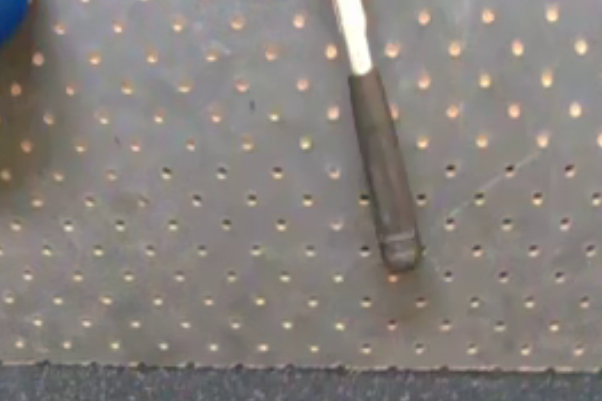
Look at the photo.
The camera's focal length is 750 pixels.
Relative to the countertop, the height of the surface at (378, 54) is 15.2 centimetres.
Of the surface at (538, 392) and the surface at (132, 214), the surface at (132, 214) is higher.
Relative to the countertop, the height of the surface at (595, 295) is 4.4 centimetres.
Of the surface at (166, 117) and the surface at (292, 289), the surface at (166, 117) is higher.
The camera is 22.7 centimetres above the countertop.
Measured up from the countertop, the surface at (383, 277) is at 5.2 centimetres.
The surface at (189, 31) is 16.3 centimetres above the countertop.
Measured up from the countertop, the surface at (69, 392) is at 0.0 centimetres.
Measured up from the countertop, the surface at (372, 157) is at 11.1 centimetres.
